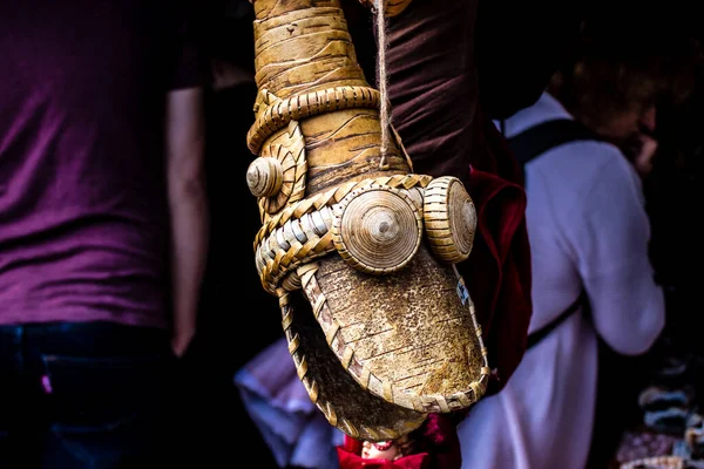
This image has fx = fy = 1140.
<question>Is the breadth of the carved wooden spiral located at (377, 230) smaller than 30 millimeters? Write 1 for yes and 0 for no.</question>
<answer>0</answer>
<question>Compute the real length of the wooden knob located at (449, 219). (in millimetres) Digits only.</question>
<answer>53</answer>
<question>Next, the distance between the carved wooden spiral located at (377, 230) and the wooden knob located at (449, 219). (in millimetres) Digits only.</question>
<answer>48</answer>
